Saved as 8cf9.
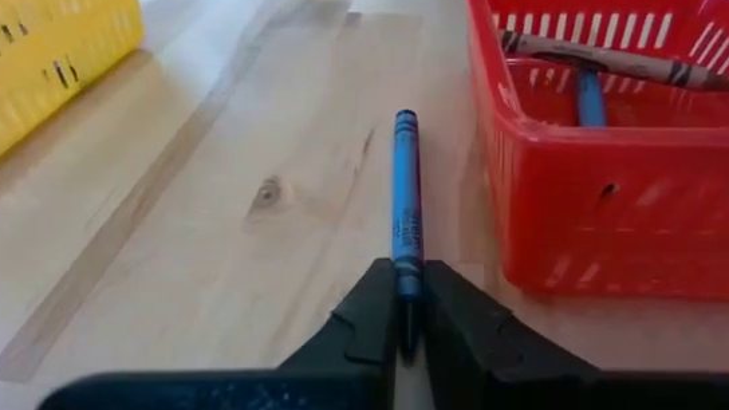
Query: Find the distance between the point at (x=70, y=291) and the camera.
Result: roughly 10.0 cm
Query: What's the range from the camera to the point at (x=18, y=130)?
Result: roughly 14.9 cm
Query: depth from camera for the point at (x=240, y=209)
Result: roughly 11.4 cm
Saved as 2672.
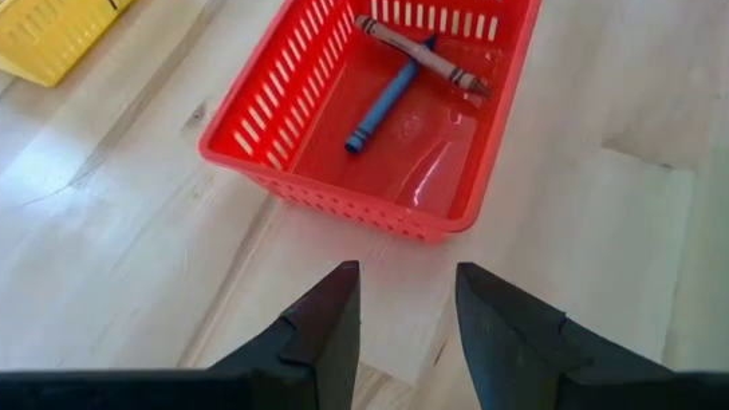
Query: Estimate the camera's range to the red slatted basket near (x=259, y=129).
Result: roughly 20.1 cm
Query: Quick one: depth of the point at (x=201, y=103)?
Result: roughly 25.9 cm
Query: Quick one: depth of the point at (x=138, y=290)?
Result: roughly 21.3 cm
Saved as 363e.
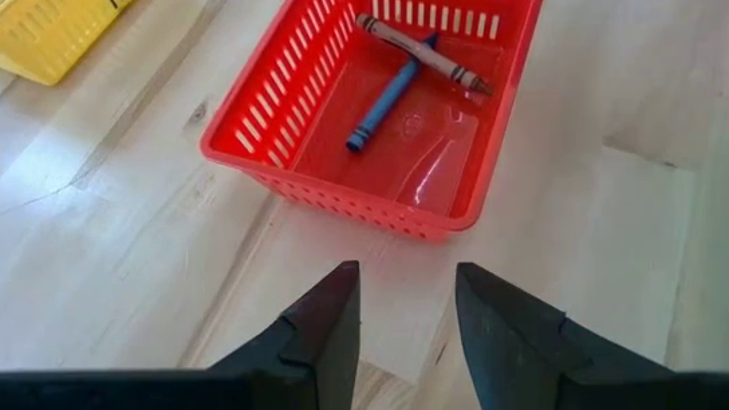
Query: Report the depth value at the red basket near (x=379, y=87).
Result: roughly 24.2 cm
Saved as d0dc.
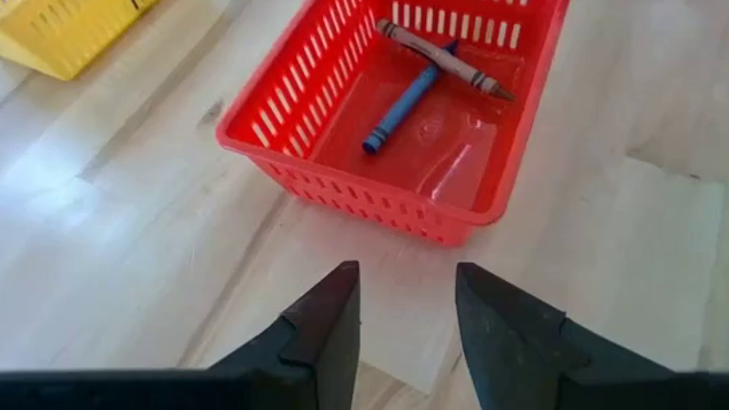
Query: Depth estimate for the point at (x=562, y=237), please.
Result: roughly 19.1 cm
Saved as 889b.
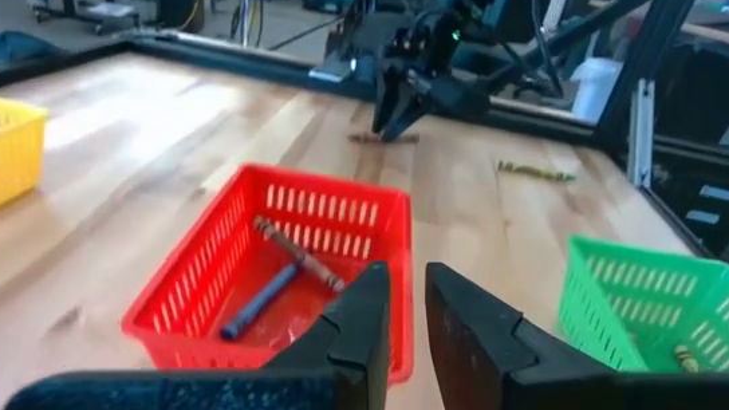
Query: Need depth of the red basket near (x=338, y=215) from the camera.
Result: roughly 29.3 cm
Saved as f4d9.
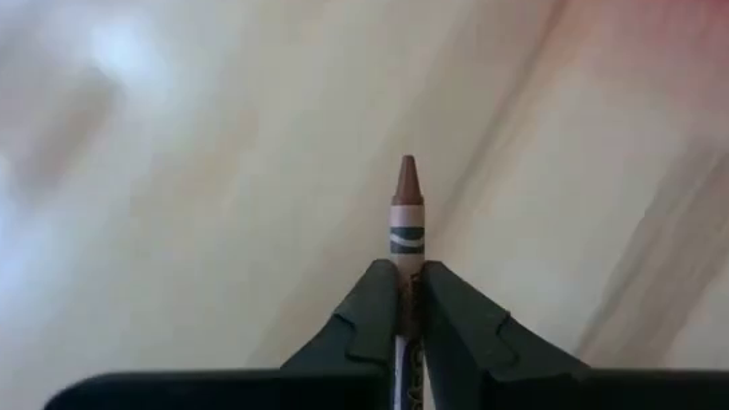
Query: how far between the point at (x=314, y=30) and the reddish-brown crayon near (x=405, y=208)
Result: roughly 11.2 cm
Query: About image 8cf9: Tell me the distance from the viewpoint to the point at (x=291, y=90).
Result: roughly 15.0 cm
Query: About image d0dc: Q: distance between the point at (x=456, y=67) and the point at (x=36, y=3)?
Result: roughly 23.4 cm
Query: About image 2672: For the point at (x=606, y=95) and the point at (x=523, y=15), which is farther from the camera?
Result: the point at (x=606, y=95)
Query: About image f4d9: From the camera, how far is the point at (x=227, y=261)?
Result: roughly 15.6 cm
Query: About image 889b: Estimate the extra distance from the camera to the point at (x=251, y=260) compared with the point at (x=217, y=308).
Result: roughly 4.2 cm
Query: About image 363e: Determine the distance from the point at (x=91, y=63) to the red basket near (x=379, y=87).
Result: roughly 19.6 cm
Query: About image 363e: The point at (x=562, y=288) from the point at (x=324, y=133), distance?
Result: roughly 13.9 cm
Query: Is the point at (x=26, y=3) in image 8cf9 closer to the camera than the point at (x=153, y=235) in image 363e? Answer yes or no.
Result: yes
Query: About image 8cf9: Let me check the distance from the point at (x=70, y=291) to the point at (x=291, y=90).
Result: roughly 8.9 cm
